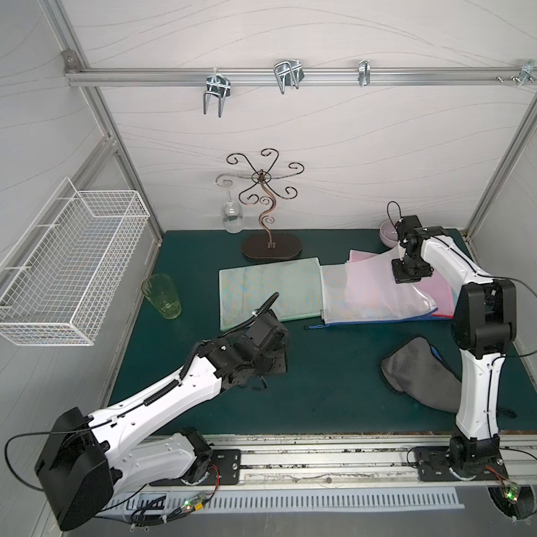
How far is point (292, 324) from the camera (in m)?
0.99
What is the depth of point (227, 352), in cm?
57.3
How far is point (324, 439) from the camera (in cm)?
81.5
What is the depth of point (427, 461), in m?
0.75
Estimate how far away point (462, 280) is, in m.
0.61
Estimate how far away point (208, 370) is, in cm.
52.9
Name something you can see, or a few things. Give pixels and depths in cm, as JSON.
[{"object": "bronze scroll stand", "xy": [267, 245], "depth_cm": 117.7}, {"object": "hanging wine glass", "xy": [232, 212], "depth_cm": 98.0}, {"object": "aluminium base rail", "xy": [295, 462], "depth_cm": 76.5}, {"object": "green drinking glass", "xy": [159, 289], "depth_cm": 96.3}]
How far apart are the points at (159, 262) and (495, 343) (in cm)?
104.0
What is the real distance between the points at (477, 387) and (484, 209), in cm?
75.7
